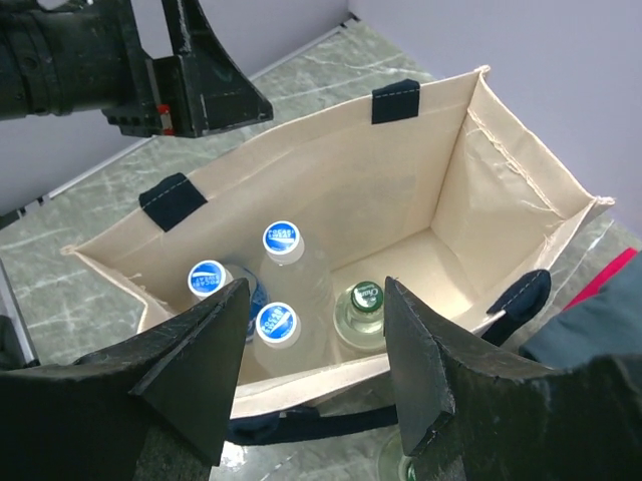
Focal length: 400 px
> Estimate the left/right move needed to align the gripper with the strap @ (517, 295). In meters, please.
0.114 meters right.
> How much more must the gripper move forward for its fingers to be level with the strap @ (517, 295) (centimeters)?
It's 4.0 centimeters.
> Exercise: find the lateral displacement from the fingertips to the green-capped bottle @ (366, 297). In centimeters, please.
It comes to 3.6 centimeters right.
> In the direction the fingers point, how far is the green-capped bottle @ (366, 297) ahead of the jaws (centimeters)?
9.0 centimeters or so.
